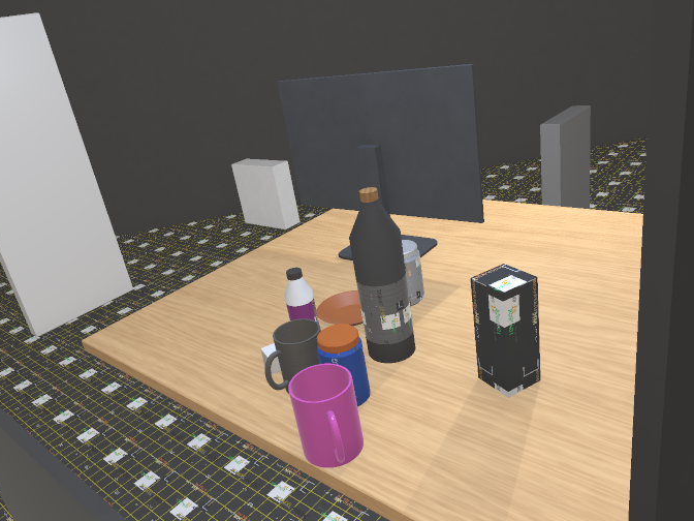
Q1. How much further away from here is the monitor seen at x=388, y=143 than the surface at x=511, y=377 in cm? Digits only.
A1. 46.5

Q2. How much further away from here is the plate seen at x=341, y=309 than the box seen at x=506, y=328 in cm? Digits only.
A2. 38.7

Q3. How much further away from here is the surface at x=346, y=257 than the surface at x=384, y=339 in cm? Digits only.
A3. 46.7

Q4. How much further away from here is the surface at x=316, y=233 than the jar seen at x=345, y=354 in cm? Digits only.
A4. 81.2

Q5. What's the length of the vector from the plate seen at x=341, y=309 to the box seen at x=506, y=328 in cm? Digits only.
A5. 45.9

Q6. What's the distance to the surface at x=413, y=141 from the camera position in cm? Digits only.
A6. 131.2

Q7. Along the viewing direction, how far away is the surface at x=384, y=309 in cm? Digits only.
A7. 99.2

